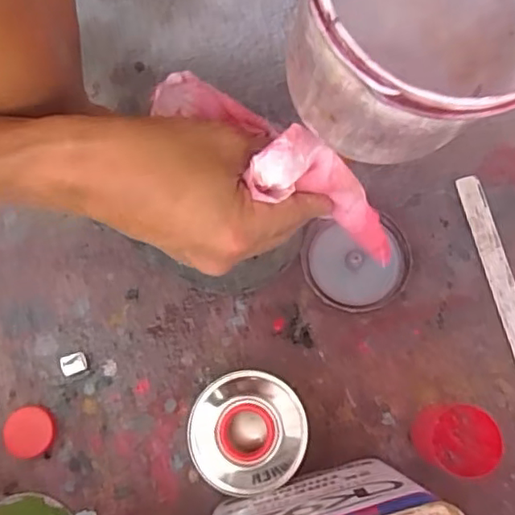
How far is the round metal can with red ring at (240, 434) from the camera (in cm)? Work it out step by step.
Endpoints: (247, 369), (247, 497)
True size: about 11.2 cm
Apparent size = 497 - 369 = 128 px
Focal length: about 600 px
Distance = focal length * true size / apparent size = 600 * 11.2 / 128 = 52.5 cm
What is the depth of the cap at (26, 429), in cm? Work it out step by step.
Endpoints: (29, 405), (29, 460)
True size: about 5.1 cm
Apparent size = 460 - 405 = 55 px
Distance = focal length * true size / apparent size = 600 * 5.1 / 55 = 55.6 cm
